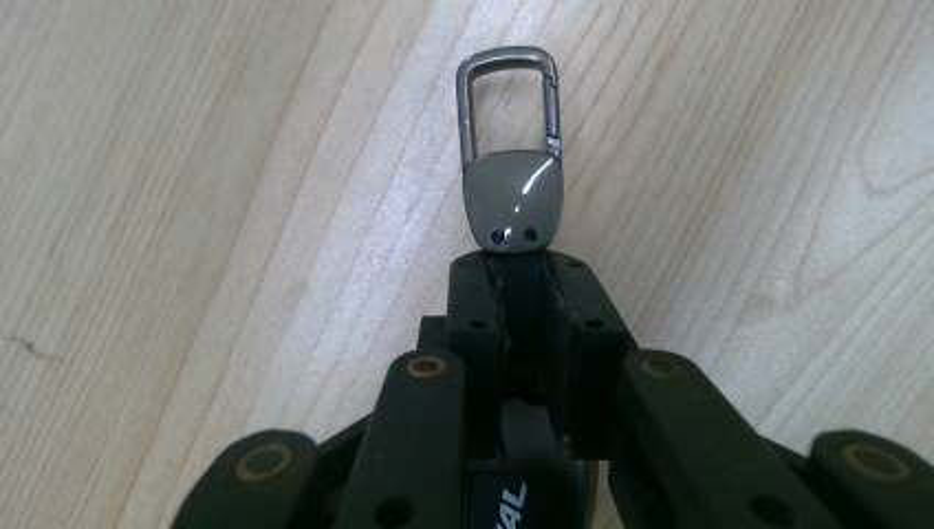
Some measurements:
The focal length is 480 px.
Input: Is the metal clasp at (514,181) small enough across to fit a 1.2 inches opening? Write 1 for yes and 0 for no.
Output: 1
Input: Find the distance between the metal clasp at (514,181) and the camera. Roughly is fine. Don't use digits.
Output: three inches
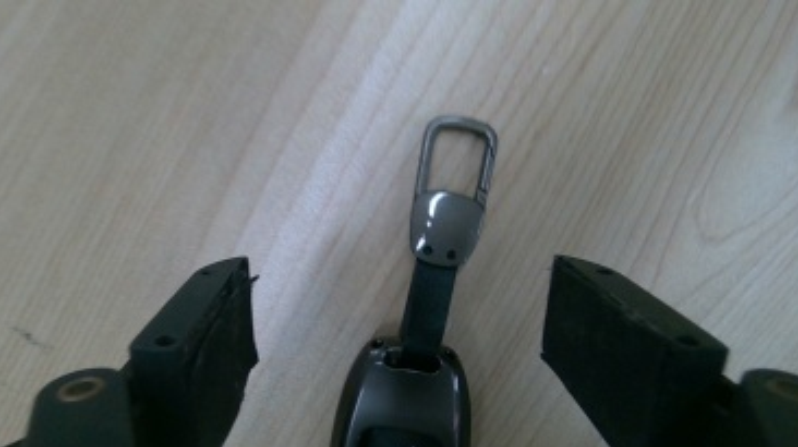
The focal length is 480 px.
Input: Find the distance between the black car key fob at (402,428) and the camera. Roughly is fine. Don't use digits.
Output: five inches
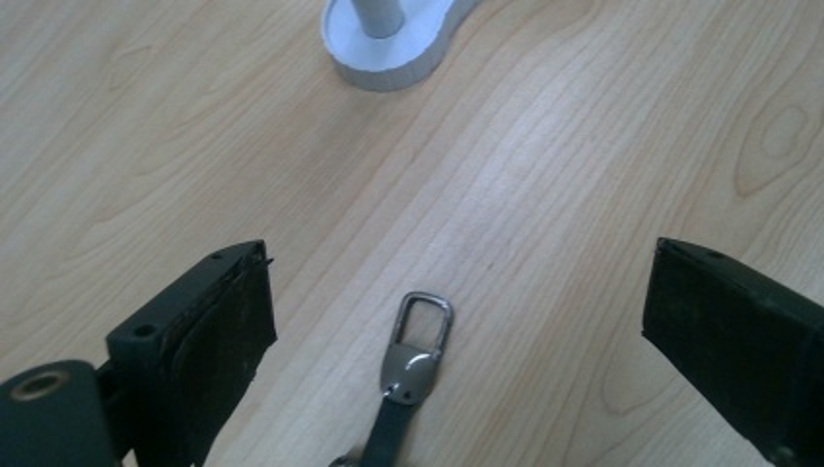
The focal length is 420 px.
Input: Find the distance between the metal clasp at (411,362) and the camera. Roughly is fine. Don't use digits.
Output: six inches
